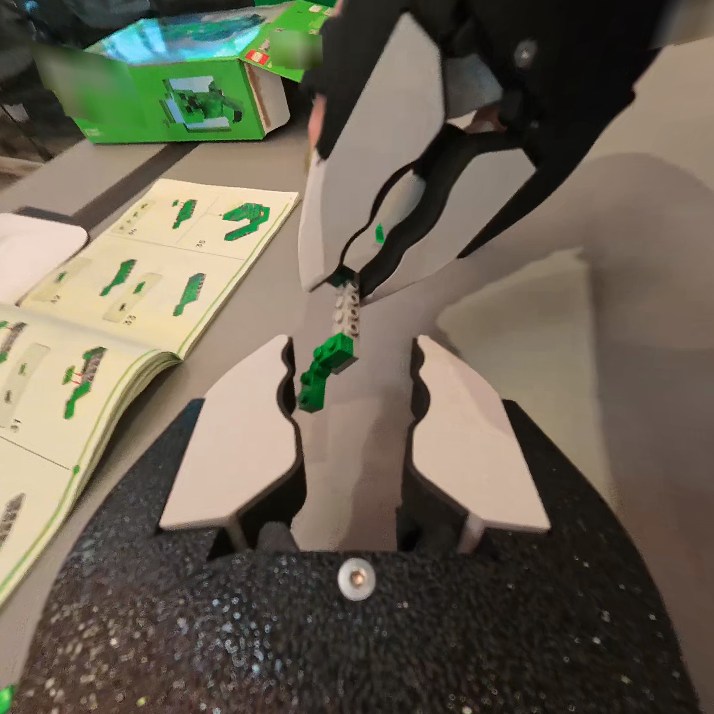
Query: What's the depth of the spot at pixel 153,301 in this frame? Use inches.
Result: 10
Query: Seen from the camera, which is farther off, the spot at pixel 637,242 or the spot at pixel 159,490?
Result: spot at pixel 637,242
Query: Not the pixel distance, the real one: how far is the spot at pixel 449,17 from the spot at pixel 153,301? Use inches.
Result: 10
